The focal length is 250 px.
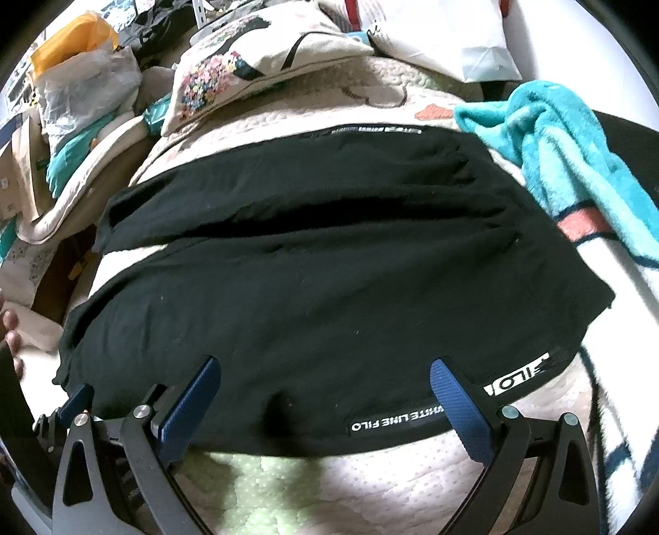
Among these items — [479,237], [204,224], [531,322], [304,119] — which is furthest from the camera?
[304,119]

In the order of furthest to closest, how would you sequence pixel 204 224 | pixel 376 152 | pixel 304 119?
1. pixel 304 119
2. pixel 376 152
3. pixel 204 224

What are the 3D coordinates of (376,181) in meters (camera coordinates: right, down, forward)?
(0.046, -0.094, 0.217)

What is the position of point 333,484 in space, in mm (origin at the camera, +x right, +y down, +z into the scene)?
(4, 110, 107)

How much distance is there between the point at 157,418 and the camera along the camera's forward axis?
0.200 feet

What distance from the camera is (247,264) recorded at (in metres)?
0.195

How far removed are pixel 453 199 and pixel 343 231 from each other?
98 mm

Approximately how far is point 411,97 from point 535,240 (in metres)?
0.352

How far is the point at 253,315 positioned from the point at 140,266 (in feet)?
0.467

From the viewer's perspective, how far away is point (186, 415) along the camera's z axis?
2.89 inches

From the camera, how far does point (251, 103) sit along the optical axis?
1.221 feet

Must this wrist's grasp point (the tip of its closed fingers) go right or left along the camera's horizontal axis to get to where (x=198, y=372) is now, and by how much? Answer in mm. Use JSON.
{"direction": "left", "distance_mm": 54}

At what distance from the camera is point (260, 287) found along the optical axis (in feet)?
0.593

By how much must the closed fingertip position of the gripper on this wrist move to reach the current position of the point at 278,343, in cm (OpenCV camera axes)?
(-3.2, 0.1, 2.7)

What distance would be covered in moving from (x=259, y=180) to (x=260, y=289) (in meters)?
0.141

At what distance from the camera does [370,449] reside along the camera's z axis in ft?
0.381

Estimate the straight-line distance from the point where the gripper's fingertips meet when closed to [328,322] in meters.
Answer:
0.033

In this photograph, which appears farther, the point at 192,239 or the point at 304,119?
the point at 304,119

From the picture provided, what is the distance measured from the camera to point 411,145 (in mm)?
243

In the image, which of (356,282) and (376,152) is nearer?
(356,282)

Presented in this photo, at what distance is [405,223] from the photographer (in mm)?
193

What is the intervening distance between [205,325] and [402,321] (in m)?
0.137

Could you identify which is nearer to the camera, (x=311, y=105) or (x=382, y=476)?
(x=382, y=476)

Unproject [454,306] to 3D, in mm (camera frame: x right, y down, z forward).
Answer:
(85, 15, 153)

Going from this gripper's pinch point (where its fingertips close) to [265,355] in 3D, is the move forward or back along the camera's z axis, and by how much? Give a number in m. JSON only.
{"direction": "forward", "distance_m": 0.024}

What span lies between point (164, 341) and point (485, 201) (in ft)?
0.954

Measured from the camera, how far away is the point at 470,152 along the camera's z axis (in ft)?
0.723
